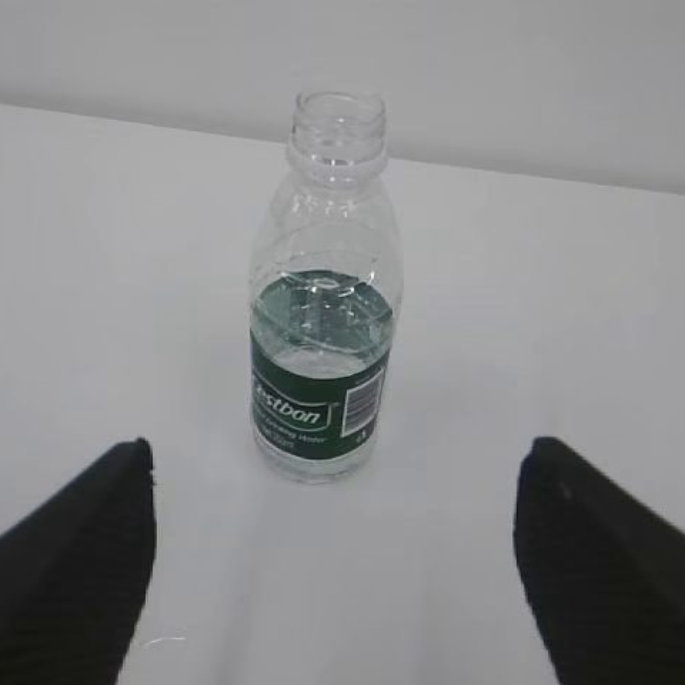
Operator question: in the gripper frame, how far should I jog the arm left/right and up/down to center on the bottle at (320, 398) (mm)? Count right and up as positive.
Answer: -2, -67
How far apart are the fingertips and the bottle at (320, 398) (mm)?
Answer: 148
